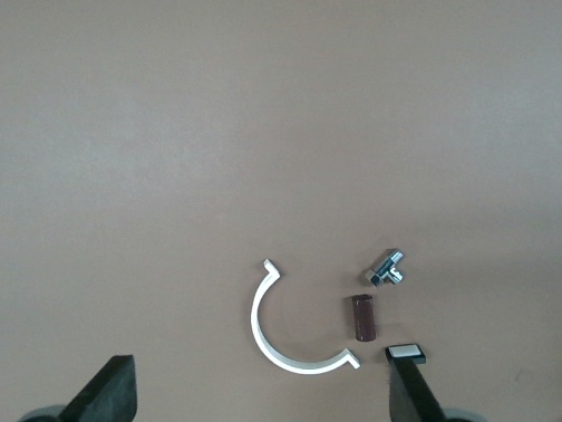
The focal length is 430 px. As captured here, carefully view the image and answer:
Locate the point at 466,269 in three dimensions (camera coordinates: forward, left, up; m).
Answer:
(0.617, -0.269, -0.085)

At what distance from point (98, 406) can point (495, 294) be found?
0.620 meters

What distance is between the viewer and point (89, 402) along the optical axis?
11.9 centimetres

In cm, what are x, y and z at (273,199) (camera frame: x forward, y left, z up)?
(61.5, 1.0, 1.7)

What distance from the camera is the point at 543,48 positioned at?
0.595 metres

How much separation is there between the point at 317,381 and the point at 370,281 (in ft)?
0.550

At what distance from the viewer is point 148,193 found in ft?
2.025

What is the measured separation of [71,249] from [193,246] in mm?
176

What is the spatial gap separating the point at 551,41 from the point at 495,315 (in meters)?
0.395

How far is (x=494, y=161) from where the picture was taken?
0.607 meters

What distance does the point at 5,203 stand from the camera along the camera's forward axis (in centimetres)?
62.1

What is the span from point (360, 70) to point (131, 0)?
1.086 ft

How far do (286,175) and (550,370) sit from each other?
0.487 metres

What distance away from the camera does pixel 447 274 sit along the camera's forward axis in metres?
0.618

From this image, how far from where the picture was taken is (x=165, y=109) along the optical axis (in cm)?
60.9

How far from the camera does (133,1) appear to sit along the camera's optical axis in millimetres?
599

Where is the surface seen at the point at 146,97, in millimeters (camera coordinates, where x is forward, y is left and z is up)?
(608, 187, 158)

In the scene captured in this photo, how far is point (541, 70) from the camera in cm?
59.7
